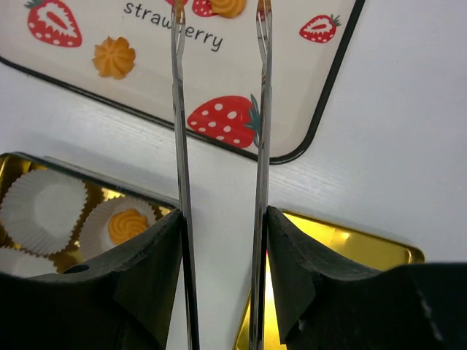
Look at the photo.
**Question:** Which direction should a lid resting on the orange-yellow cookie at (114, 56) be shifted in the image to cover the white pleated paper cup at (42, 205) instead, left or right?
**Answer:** left

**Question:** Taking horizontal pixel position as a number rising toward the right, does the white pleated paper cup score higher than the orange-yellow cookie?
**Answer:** no

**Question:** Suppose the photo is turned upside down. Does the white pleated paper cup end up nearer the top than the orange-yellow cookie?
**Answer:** yes

